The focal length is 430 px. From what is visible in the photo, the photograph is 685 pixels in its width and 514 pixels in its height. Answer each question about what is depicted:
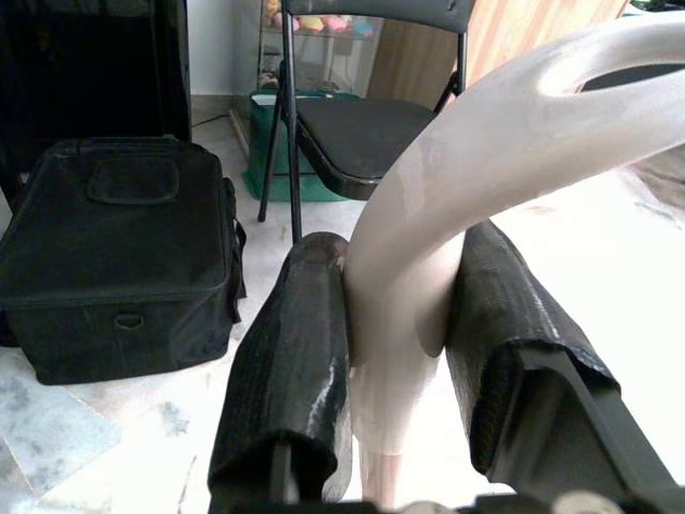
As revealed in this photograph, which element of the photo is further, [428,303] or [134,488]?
[134,488]

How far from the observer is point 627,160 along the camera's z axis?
0.260ft

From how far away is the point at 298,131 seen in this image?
35.43 inches

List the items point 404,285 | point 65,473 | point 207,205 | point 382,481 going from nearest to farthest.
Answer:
point 404,285 → point 382,481 → point 65,473 → point 207,205

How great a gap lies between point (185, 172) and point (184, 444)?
0.57 metres

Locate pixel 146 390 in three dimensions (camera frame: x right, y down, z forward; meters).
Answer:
(-0.382, 0.276, 0.824)

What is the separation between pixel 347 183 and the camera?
2.575 ft

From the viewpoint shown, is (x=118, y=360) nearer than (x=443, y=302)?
No

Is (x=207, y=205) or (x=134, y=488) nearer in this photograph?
(x=134, y=488)

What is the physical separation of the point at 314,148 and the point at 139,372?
0.56 m

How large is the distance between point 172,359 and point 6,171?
51.4 centimetres

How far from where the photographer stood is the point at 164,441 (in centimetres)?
76.3

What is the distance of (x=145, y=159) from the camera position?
3.263 feet

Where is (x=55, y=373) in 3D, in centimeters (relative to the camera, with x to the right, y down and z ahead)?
(-53.1, 23.1, 78.3)

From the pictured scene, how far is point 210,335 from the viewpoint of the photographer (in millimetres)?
841

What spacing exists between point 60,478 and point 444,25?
3.862 feet

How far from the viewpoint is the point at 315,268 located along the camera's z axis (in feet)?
0.23

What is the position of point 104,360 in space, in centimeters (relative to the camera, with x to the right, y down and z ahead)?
(-44.2, 20.8, 78.6)

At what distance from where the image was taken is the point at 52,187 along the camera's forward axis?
0.86 m

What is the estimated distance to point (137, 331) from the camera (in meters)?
0.76

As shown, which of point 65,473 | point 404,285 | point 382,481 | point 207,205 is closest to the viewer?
point 404,285

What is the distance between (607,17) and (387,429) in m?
1.71

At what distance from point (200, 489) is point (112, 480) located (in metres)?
0.14
